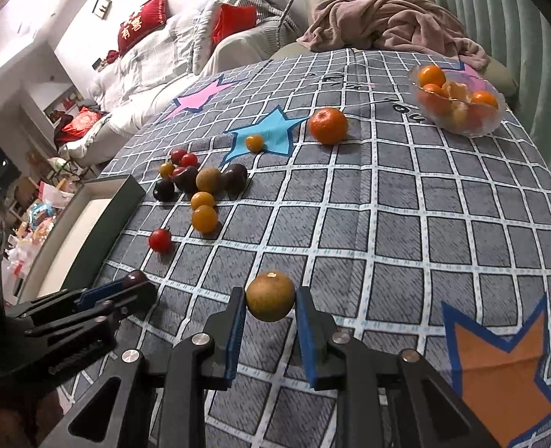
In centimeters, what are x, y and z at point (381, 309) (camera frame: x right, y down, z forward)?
(6.2, 4.9, 12.1)

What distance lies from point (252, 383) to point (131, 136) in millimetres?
1762

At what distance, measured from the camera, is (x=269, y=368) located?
0.12 meters

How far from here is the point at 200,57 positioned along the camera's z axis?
96.6cm

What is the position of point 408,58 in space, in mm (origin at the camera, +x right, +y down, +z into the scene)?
(282, -353, 344)

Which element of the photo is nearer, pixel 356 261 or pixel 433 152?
pixel 356 261

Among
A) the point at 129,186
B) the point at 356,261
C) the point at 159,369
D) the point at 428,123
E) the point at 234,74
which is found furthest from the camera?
the point at 234,74

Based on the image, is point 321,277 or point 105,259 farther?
point 105,259

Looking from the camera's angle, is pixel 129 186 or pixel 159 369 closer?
pixel 159 369

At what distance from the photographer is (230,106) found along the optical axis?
365 millimetres

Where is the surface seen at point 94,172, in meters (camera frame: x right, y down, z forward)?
(-2.222, -0.668, 2.222)

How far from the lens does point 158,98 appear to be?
3.697 feet

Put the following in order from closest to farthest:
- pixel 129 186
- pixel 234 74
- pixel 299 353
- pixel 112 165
pixel 299 353
pixel 129 186
pixel 112 165
pixel 234 74

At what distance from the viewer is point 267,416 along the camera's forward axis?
0.10 meters

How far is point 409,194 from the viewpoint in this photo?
0.534 ft

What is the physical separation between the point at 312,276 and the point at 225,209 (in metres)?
0.10

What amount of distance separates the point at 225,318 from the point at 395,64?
494 mm

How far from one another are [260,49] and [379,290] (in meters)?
1.01

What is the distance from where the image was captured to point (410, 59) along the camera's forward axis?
339mm

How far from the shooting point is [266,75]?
433 millimetres

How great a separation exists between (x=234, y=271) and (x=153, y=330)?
0.275 feet

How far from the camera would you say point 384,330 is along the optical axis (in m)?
0.11

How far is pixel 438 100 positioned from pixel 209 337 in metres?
0.27
